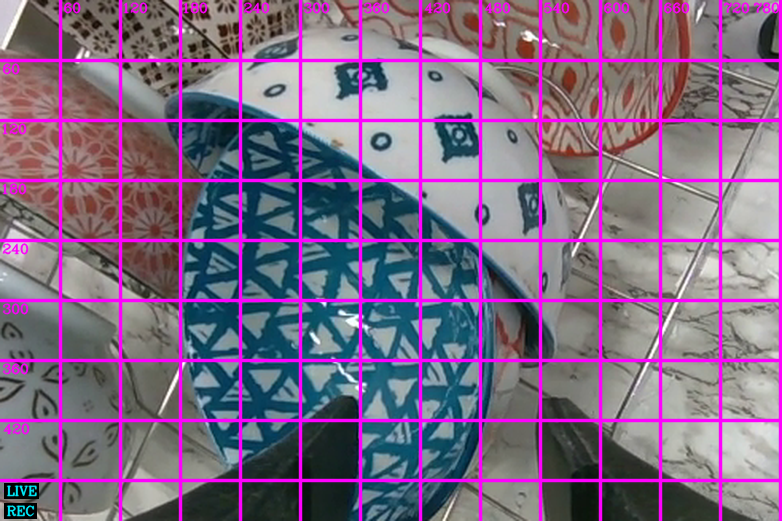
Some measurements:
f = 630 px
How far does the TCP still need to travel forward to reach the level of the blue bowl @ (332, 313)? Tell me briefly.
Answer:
5.7 cm or so.
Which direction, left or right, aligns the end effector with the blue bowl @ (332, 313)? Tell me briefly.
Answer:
It's left for the blue bowl @ (332, 313).
